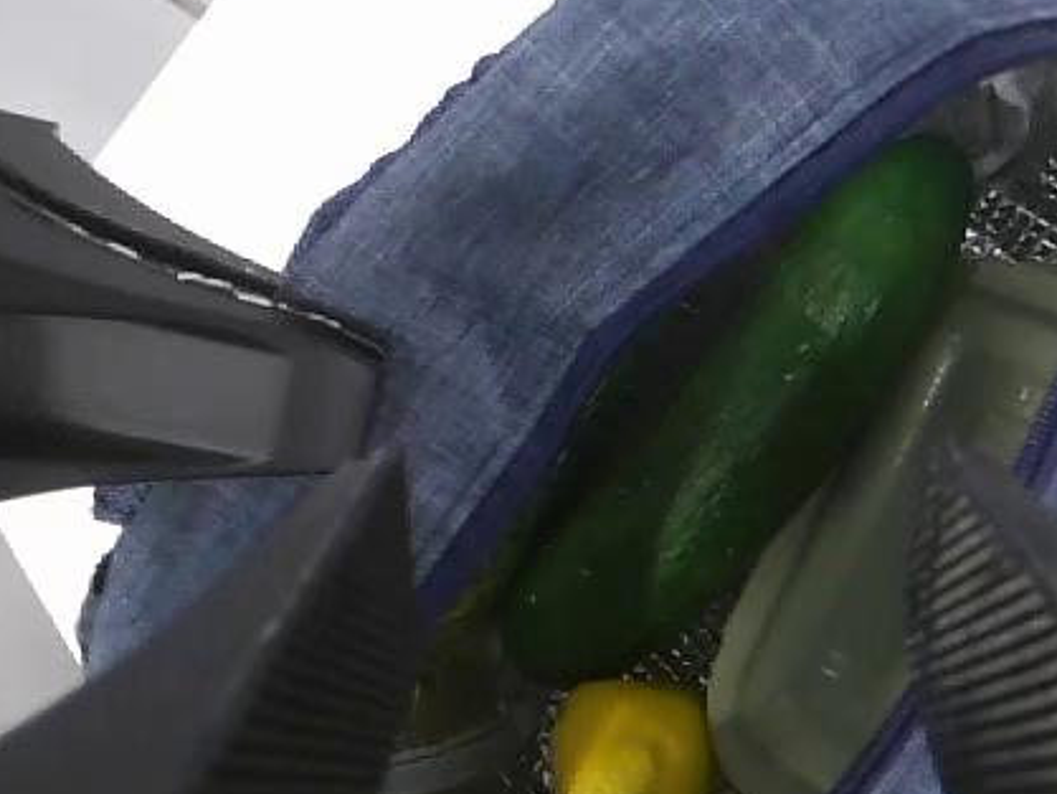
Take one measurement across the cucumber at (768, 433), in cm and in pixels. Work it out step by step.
True span ≈ 3.0 cm
Opposite edges: (694, 372), (823, 479)
Apparent span = √((823 - 694)² + (479 - 372)²) = 168 px
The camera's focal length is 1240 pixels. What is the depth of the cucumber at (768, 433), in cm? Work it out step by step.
Depth = focal length × true span / apparent span = 1240 × 3.0 / 168 = 22.1 cm
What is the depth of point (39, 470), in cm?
16.4
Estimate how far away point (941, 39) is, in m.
0.167
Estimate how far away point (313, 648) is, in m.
0.092
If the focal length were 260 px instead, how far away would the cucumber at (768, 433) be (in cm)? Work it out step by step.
Depth = focal length × true span / apparent span = 260 × 3.0 / 168 = 4.6 cm
